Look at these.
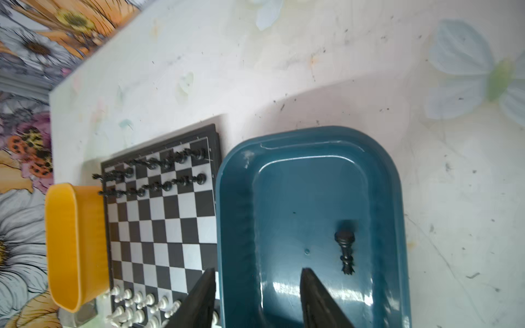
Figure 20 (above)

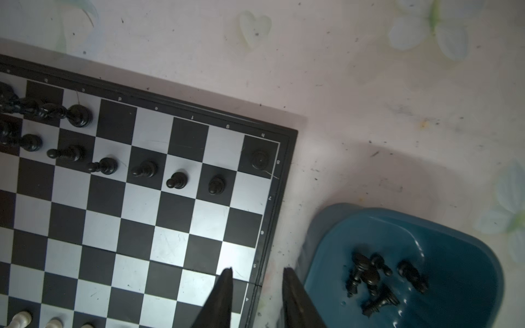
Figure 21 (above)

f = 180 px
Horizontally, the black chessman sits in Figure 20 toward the right.
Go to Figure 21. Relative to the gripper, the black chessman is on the left.
